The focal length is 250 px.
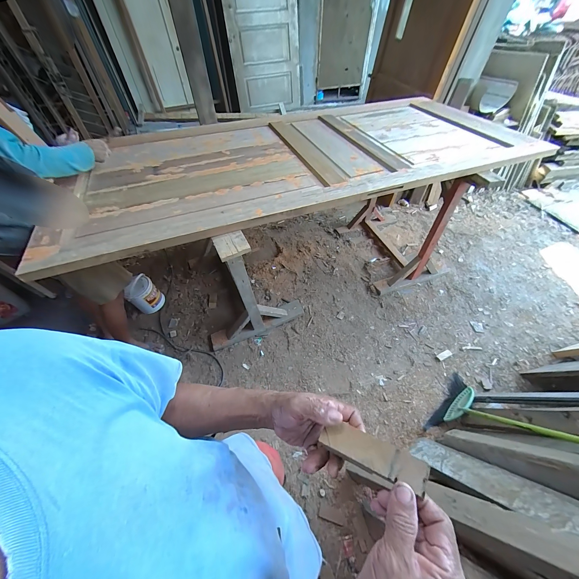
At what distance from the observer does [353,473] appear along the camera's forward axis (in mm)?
1118

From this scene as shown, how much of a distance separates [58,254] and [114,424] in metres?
0.813

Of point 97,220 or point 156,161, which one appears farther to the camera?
point 156,161

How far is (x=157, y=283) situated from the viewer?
1.771 metres

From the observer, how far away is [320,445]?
0.355 metres

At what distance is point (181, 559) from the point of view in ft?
0.666

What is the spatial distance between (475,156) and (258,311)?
132.8 centimetres

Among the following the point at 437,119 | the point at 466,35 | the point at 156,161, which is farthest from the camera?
the point at 466,35

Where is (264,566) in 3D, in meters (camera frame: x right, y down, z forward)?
(-0.028, 0.309, 0.276)

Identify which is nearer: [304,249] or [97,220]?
[97,220]

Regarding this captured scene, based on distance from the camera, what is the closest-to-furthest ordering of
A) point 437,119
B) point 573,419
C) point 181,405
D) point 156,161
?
point 181,405 < point 573,419 < point 156,161 < point 437,119

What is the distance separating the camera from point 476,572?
0.672 metres

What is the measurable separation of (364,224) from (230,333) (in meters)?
1.489

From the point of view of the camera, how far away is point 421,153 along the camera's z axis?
47.59 inches

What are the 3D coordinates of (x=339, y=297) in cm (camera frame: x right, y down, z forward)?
(35.8, 6.0, 175.4)

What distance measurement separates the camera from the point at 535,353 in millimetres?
1425

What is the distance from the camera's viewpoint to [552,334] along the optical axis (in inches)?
58.89

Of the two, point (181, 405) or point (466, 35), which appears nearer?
point (181, 405)

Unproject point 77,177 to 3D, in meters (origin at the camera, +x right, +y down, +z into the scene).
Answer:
(-0.855, -0.453, 0.995)

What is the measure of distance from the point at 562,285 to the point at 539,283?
0.139 meters

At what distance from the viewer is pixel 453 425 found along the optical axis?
3.884ft

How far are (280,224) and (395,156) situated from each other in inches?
47.49

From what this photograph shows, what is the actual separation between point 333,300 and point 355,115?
1222 mm
